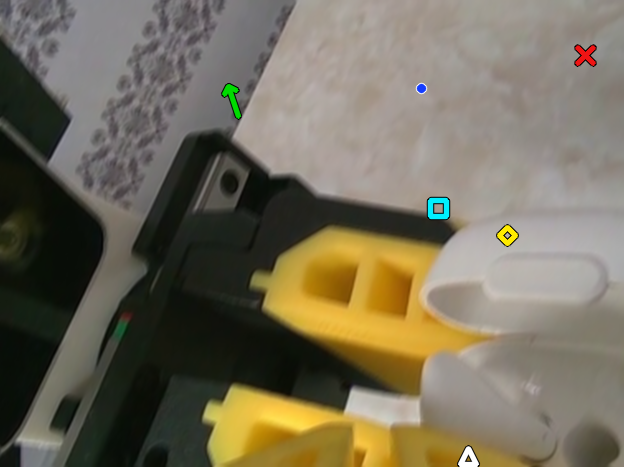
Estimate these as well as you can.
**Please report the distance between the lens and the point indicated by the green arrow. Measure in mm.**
738 mm

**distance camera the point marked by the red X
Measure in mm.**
419 mm

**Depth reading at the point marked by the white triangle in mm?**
79 mm

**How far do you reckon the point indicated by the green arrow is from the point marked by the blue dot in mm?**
292 mm

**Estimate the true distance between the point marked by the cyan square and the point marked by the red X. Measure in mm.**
147 mm

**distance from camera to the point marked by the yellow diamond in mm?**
92 mm

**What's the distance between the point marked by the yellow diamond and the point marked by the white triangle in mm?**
31 mm

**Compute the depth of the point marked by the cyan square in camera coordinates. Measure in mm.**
472 mm

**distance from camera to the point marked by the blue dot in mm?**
515 mm

